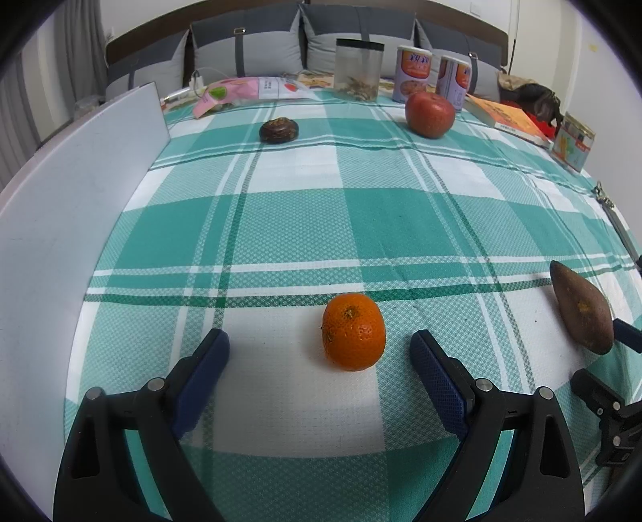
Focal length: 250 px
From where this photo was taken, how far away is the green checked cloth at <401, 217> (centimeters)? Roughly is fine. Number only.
17
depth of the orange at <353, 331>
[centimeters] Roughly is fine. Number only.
9
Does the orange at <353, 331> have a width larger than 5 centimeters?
No
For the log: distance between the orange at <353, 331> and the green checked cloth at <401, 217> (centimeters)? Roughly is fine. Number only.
11
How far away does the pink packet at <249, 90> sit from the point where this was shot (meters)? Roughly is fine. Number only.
0.33
